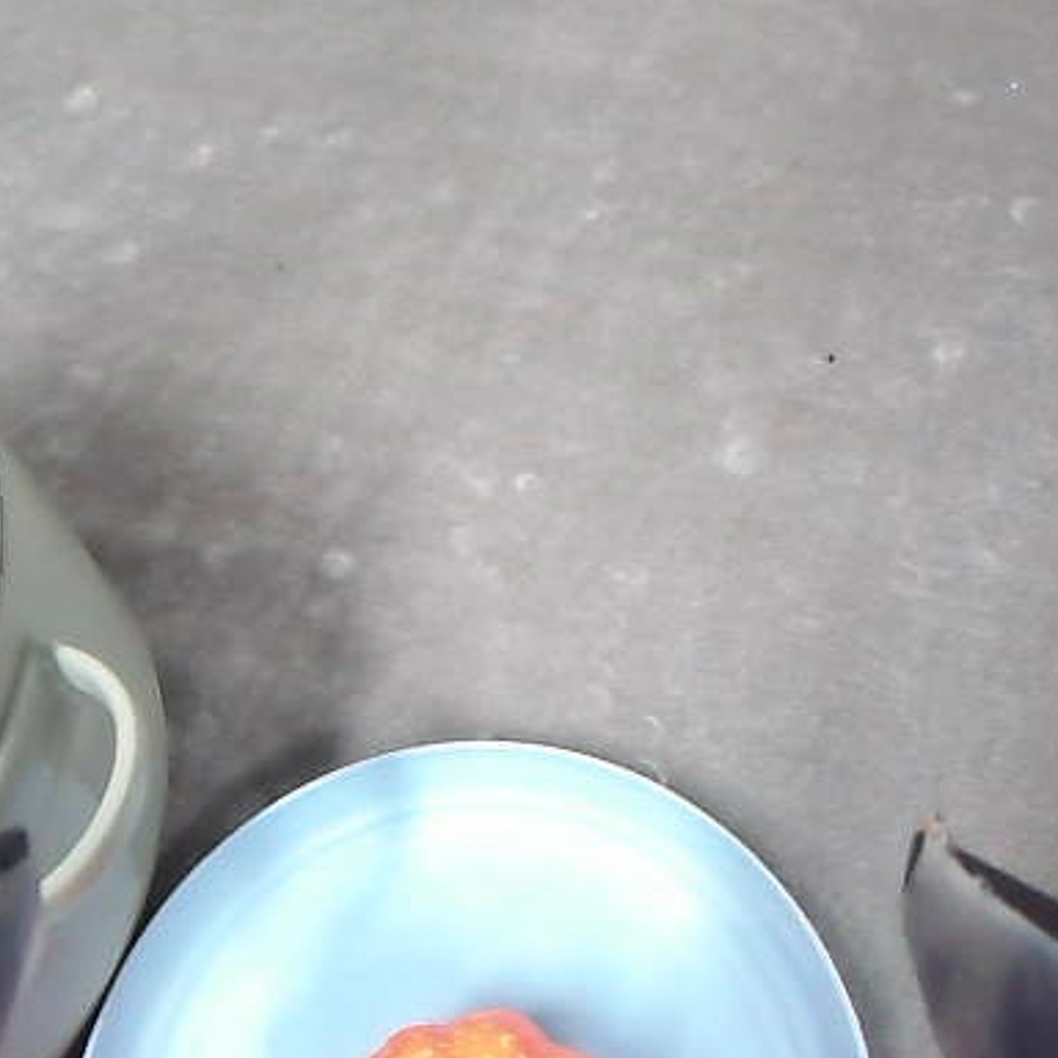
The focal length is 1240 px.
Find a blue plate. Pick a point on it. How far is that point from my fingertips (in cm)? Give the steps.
Where the fingertips would meet: pixel (475, 864), depth: about 13.4 cm
Blue plate: pixel (433, 883), depth: about 36.0 cm
Ahead = object depth - fingertip depth = 36.0 - 13.4 = 22.6 cm
Right of the fingertips: about -1.2 cm
Down from the fingertips: about 4.9 cm
Distance = sqrt(ahead^2 + right^2 + down^2) = sqrt(22.6^2 + (-1.2)^2 + 4.9^2) = 23.2 cm
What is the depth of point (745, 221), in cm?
49.5
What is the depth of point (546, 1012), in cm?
33.9
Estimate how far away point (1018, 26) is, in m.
0.54
